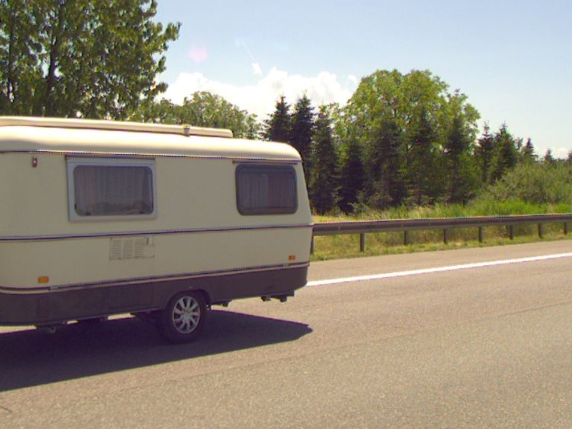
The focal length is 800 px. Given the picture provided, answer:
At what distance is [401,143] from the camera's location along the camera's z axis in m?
58.6

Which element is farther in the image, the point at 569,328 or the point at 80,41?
the point at 80,41

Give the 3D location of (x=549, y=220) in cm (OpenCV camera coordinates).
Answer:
(852, 16, 2761)

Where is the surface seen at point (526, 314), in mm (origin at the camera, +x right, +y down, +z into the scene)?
(2866, 1161, 10157)

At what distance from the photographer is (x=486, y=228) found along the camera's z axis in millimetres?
28668

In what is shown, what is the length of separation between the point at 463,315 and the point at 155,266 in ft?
13.9

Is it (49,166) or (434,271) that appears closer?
(49,166)

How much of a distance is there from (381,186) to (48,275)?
5062cm

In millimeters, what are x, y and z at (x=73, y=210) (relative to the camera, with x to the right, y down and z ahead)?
(-1877, -27, 6861)

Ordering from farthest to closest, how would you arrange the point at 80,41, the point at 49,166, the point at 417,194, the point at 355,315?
the point at 417,194 → the point at 80,41 → the point at 355,315 → the point at 49,166

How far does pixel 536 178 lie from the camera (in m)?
37.8

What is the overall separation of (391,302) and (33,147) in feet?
18.9

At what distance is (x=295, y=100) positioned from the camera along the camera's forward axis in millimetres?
63590

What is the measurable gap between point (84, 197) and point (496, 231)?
2369cm

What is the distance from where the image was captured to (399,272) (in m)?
15.6

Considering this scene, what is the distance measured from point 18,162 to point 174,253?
5.60 feet

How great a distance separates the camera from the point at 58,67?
17.6 m

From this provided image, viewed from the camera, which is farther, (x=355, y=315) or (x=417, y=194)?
(x=417, y=194)

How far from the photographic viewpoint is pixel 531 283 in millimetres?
13529

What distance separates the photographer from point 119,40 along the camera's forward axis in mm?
18140

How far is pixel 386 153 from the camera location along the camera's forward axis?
5523 cm

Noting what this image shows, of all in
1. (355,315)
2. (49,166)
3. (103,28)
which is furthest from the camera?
(103,28)

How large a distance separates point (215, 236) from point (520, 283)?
7141mm
